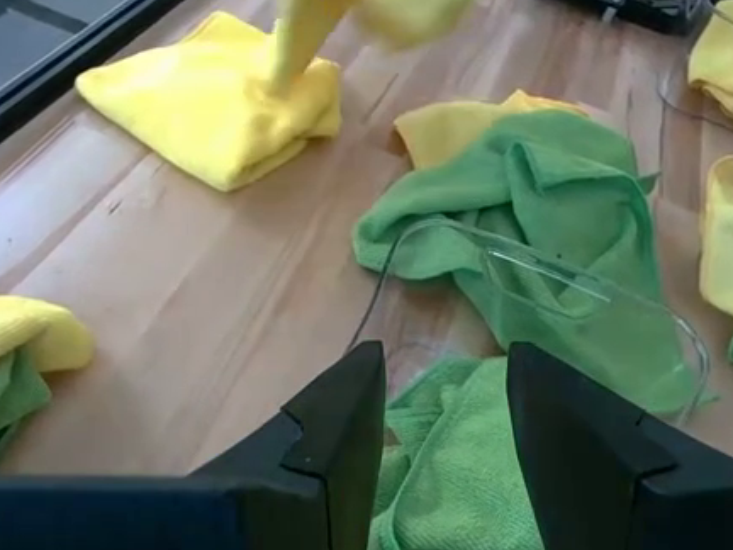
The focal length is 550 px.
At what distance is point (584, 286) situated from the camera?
0.384 metres

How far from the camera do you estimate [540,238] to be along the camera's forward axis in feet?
1.271

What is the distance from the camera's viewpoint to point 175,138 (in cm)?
41.9

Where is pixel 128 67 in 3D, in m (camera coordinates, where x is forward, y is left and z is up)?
(0.465, 0.196, 0.172)

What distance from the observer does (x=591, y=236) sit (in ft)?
1.302

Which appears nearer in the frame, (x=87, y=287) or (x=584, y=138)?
(x=87, y=287)

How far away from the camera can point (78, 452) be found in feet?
1.018

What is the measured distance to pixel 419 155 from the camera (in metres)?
0.464

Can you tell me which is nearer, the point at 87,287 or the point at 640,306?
the point at 87,287

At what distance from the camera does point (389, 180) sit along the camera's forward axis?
456 millimetres

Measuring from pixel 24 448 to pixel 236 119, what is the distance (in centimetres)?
25.1

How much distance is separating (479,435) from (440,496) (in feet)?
0.118

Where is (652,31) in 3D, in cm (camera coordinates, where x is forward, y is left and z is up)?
(65.6, -35.6, 30.3)

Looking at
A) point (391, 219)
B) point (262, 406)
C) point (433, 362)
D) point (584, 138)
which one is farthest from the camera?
point (584, 138)

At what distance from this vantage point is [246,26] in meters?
0.528

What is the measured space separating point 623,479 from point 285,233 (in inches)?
14.41

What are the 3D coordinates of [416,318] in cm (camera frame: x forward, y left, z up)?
(38.3, -3.5, -3.0)

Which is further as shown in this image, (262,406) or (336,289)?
(336,289)

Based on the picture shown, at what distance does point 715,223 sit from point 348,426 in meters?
0.424

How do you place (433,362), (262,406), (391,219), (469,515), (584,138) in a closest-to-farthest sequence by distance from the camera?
(469,515), (262,406), (433,362), (391,219), (584,138)

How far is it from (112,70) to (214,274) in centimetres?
21.1

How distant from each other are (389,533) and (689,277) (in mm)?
332

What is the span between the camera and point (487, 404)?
289mm
